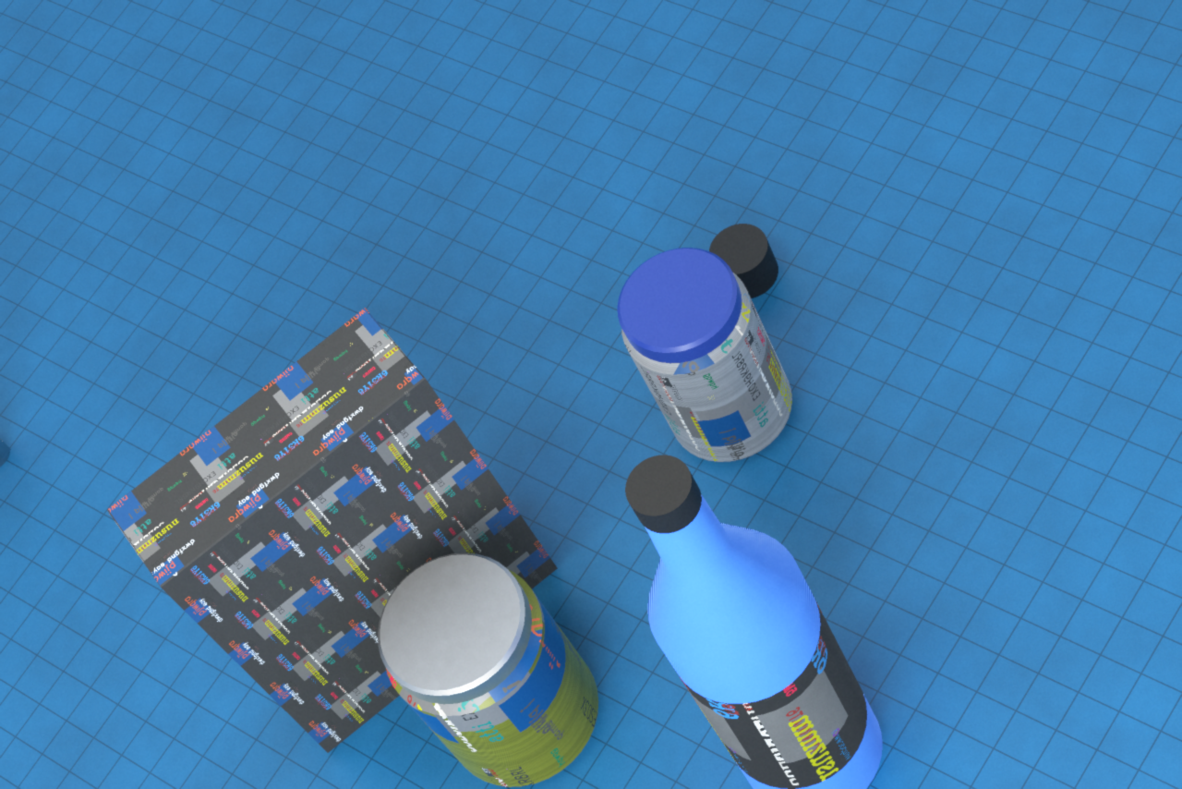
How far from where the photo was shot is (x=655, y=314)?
1.330 meters

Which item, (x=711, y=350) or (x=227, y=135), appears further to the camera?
(x=227, y=135)

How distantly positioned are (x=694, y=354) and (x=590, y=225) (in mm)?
238

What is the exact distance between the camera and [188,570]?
1.226 metres

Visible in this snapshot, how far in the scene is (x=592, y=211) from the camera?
5.053 ft

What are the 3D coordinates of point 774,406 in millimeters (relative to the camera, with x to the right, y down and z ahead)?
(104, 7, 1391)

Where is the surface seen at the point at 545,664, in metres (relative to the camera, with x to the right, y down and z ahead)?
(-0.024, 0.141, 1.280)

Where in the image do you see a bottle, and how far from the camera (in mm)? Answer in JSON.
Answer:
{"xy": [751, 642], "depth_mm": 1131}

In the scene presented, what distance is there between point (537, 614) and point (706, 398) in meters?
0.162

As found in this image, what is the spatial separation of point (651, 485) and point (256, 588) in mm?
288

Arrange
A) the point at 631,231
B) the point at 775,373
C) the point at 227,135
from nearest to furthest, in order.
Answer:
the point at 775,373, the point at 631,231, the point at 227,135

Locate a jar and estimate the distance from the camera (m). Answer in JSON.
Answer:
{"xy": [704, 354], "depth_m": 1.322}

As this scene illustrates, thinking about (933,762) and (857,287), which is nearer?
(933,762)

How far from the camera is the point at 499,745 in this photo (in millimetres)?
1298

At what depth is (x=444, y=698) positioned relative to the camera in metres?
1.256

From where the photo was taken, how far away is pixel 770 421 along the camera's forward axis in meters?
1.395

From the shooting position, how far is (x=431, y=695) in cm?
125.4

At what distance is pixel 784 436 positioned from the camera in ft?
4.642

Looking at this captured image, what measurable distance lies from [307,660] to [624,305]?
25.8 cm
